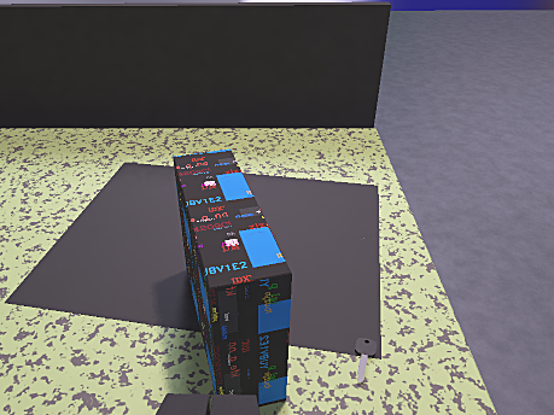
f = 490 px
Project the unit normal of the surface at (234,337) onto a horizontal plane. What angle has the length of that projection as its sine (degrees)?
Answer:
Approx. 90 deg
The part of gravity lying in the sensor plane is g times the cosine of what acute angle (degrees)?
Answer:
Approx. 34 deg
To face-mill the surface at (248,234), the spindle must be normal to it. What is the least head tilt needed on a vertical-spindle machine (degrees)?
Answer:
Approx. 0 deg
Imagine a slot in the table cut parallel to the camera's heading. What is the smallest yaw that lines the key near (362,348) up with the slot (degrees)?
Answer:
Approx. 16 deg
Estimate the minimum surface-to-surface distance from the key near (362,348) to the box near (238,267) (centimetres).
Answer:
Approx. 6 centimeters
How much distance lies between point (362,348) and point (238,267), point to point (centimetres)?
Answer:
Approx. 18 centimeters
